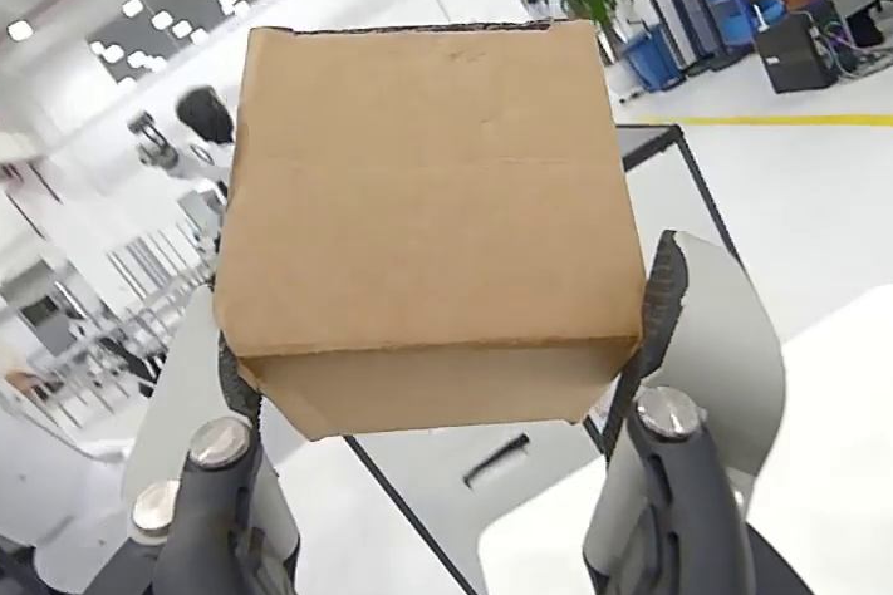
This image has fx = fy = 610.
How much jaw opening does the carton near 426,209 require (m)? 0.079
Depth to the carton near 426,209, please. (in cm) 11.9
